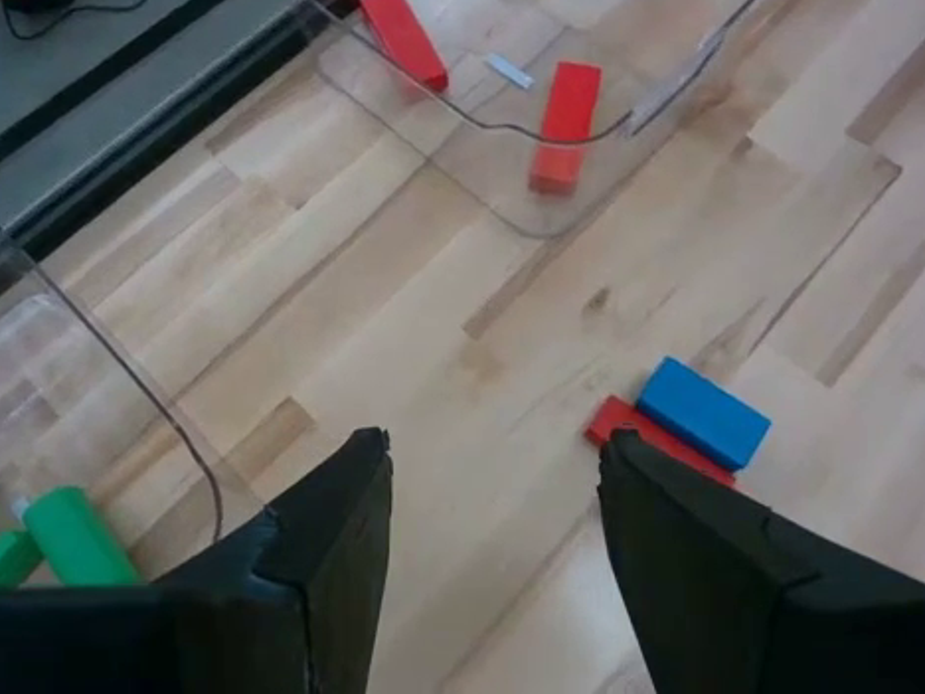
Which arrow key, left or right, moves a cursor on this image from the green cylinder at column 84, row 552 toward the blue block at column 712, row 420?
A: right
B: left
A
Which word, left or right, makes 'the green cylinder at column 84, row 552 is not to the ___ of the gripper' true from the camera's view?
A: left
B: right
B
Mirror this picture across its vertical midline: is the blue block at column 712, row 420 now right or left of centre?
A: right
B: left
B
